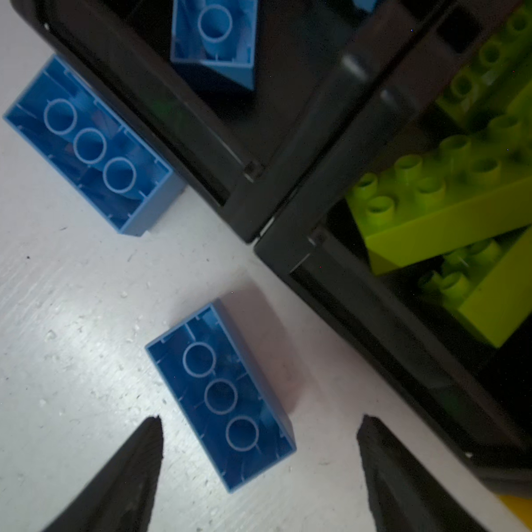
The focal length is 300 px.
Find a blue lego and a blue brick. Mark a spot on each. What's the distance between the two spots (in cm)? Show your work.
Blue lego: pixel (127, 181), depth ≈ 12.2 cm
Blue brick: pixel (213, 43), depth ≈ 11.2 cm
Difference across the image ≈ 5.9 cm
Depth difference = 12.2 − 11.2 = 1.0 cm
Straight-line distance = √(difference across the image² + depth difference²) = √(5.9² + 1.0²) = 6.0 cm
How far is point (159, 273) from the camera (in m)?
0.139
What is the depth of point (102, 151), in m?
0.116
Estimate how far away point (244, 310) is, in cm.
13.8
